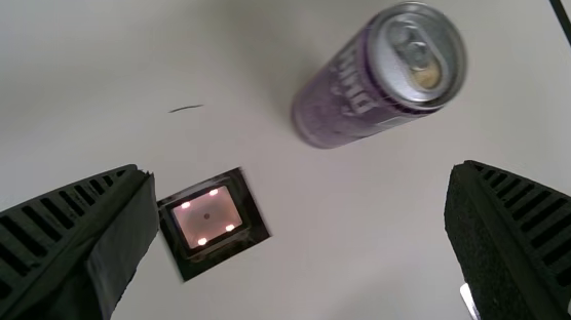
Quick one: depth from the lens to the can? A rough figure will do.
approx. 22 cm
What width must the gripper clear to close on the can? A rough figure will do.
approx. 6 cm
